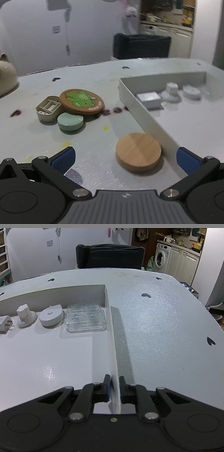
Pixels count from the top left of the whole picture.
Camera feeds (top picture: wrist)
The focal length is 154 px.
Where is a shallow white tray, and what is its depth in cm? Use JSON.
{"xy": [147, 120], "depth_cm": 25.2}
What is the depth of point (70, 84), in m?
0.42
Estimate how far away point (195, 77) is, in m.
0.43
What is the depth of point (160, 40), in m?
0.81
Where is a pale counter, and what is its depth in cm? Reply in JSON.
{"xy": [13, 137], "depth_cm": 23.3}
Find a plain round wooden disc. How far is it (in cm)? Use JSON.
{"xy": [138, 152], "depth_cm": 21.2}
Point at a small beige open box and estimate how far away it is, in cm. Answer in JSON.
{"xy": [48, 108], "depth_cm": 29.6}
